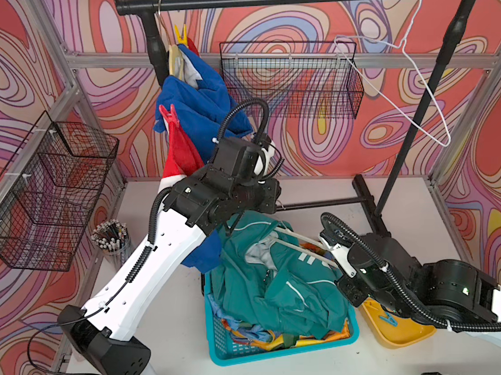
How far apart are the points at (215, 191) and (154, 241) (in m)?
0.110
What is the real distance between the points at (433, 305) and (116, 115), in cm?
103.3
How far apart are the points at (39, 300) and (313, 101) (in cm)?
93.7
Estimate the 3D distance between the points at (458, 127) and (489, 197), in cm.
25.6
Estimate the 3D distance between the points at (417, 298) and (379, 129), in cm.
80.3
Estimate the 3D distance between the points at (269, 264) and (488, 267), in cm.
66.5
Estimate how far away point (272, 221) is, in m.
0.813
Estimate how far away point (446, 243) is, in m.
1.066
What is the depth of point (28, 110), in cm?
78.6
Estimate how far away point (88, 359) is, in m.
0.468
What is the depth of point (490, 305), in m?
0.402
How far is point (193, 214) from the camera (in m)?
0.460
